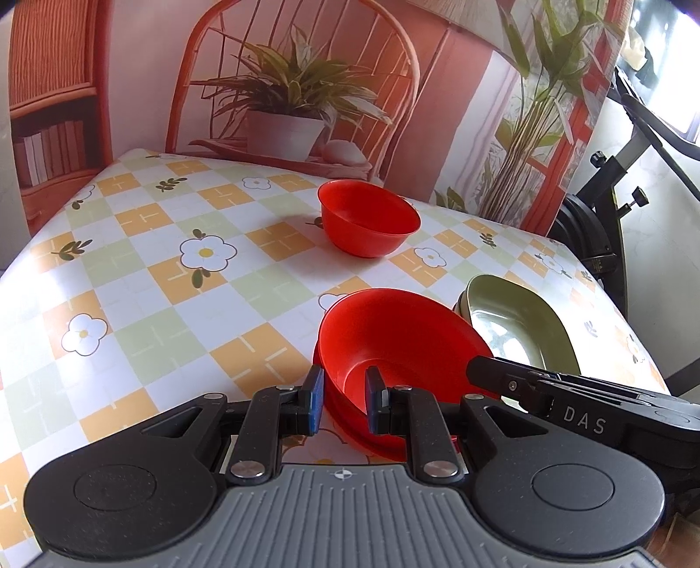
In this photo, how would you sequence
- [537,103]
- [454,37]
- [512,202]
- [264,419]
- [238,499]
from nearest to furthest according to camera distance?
[238,499], [264,419], [454,37], [537,103], [512,202]

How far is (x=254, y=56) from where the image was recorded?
40.4cm

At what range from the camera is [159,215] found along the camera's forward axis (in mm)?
324

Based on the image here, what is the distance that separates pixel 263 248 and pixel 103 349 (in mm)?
188

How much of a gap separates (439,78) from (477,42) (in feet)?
0.37

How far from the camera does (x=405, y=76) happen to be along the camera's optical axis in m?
0.48

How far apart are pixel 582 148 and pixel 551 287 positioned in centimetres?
50.0

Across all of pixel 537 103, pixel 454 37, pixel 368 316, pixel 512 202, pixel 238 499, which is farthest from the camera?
pixel 512 202

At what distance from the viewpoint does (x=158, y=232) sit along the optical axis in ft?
0.99

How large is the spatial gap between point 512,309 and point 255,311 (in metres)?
0.25

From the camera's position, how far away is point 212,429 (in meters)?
0.08

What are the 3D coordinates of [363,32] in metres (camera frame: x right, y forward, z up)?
(0.032, 0.405, 0.424)

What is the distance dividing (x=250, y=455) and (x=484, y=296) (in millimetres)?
281

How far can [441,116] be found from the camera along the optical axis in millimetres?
551

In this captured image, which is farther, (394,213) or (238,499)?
(394,213)

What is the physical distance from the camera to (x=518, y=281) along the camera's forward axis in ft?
1.41

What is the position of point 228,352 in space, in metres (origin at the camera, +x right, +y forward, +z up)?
(-0.085, 0.231, -0.044)

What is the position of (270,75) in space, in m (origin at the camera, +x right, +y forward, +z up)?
(-0.120, 0.441, 0.360)

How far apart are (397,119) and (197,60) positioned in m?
0.37

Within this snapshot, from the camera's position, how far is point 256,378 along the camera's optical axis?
0.22m

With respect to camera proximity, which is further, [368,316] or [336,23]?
[336,23]

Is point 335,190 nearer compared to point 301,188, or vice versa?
point 335,190

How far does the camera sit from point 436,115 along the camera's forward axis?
54.9 centimetres
